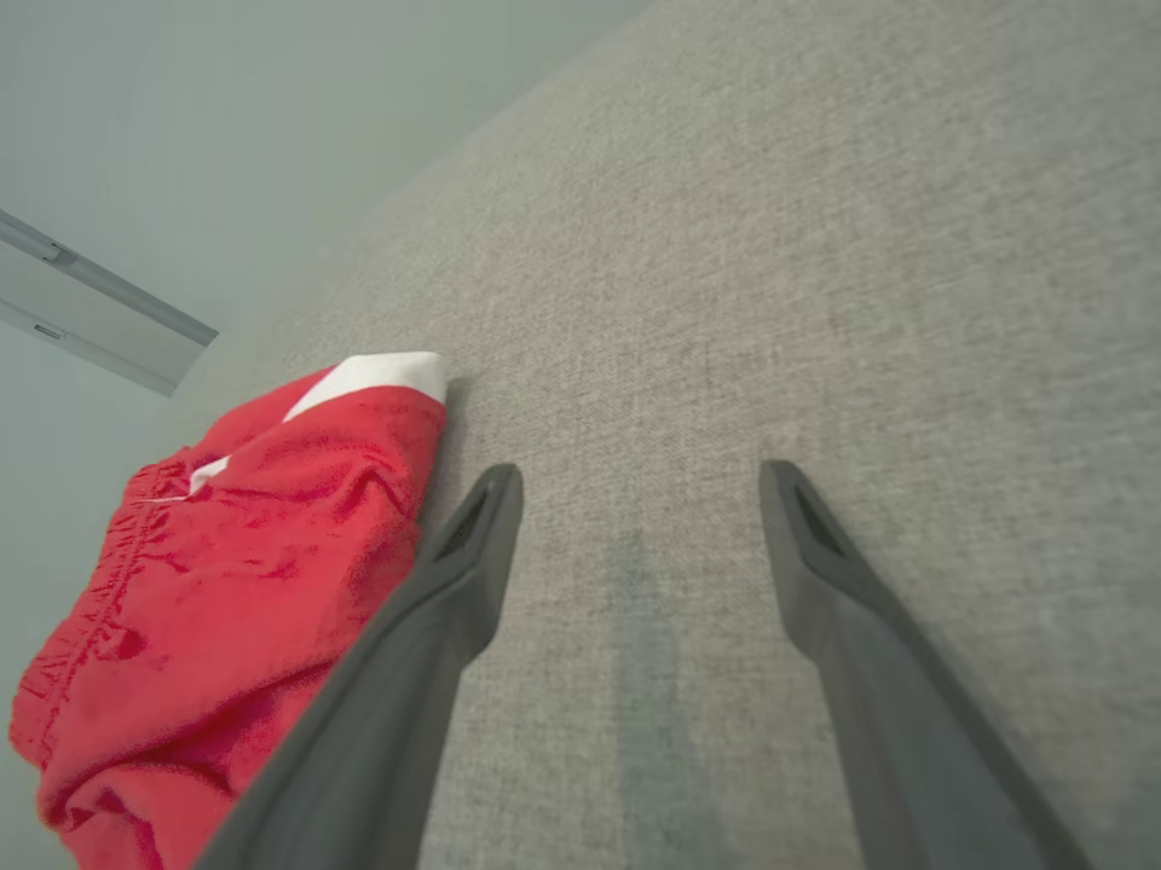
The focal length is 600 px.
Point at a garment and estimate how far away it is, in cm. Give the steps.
Position in the image: (261, 535)
Edge pixels: (47, 824), (397, 354)
Size in the image = sqrt((397 - 47)**2 + (824 - 354)**2) = 586 px
Actual size ~ 16.4 cm
Depth = focal length * actual size / size in the image = 600 * 16.4 / 586 = 16.8 cm
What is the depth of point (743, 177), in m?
0.148
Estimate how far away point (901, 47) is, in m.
0.136
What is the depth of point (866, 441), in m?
0.101
